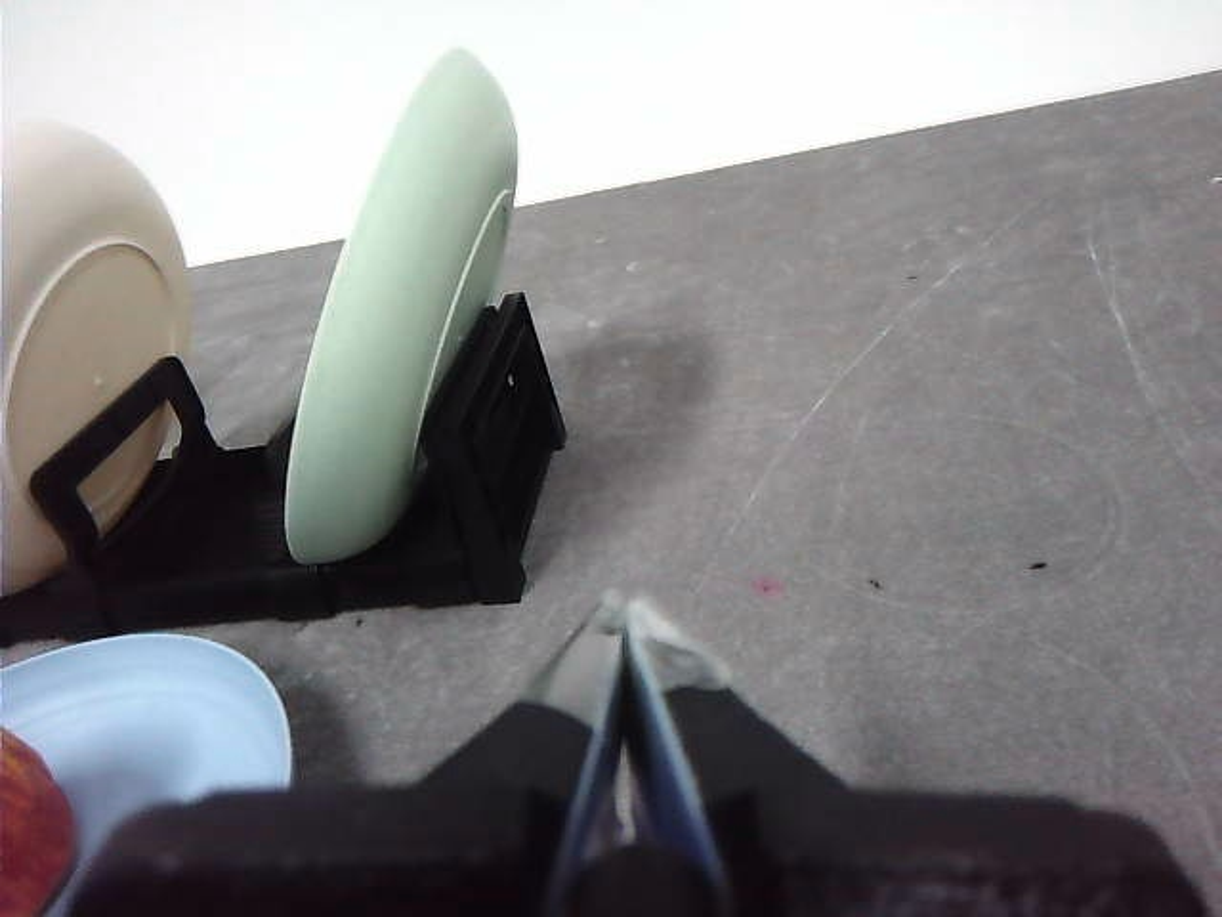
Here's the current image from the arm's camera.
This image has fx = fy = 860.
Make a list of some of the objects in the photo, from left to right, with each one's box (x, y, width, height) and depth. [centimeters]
- red apple: [0, 728, 74, 189], 24.6 cm
- beige plate: [0, 124, 189, 470], 33.9 cm
- light blue plate: [0, 634, 292, 283], 30.7 cm
- green plate: [284, 52, 233, 512], 24.7 cm

